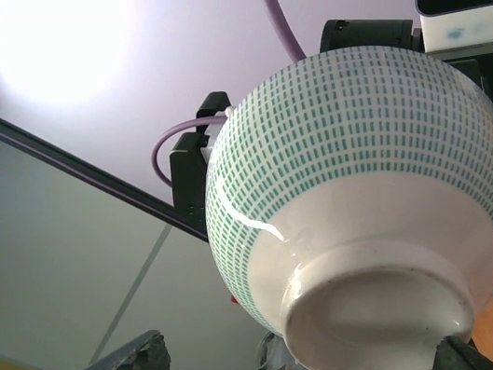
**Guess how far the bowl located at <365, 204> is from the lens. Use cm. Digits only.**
8.4

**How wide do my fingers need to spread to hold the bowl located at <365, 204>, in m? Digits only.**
0.092

